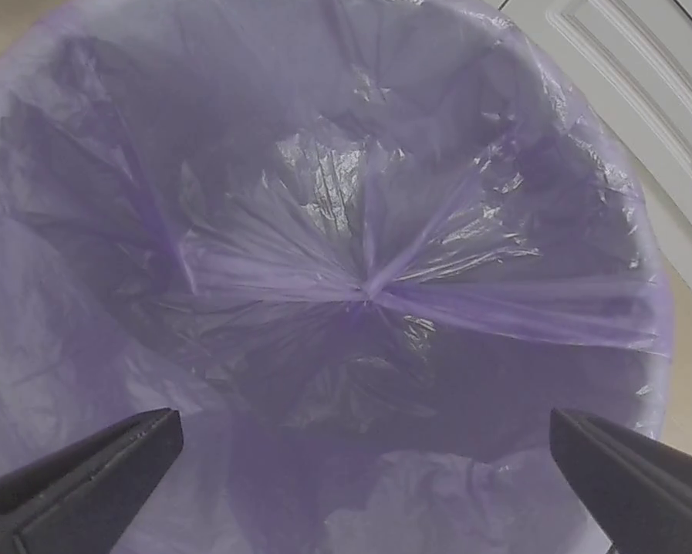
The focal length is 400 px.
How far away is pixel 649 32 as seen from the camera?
0.350 meters

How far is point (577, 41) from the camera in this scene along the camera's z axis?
415 mm

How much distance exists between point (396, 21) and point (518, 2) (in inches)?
18.61

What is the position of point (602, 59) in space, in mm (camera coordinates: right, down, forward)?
(335, -273, 413)

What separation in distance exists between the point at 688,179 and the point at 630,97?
6.02 inches

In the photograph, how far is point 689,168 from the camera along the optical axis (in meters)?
0.439

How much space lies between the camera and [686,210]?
0.483 meters

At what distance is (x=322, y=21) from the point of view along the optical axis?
0.101m

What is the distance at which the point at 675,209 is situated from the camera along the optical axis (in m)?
0.501

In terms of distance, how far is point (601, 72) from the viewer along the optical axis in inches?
16.71

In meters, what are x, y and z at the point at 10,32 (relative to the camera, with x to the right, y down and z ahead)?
(-0.362, -0.244, 0.297)

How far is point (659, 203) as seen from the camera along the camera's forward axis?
0.511 m

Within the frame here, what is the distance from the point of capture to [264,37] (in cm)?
10.4

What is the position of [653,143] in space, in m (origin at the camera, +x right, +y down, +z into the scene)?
(0.431, -0.173, 0.448)

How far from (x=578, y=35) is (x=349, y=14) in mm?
486
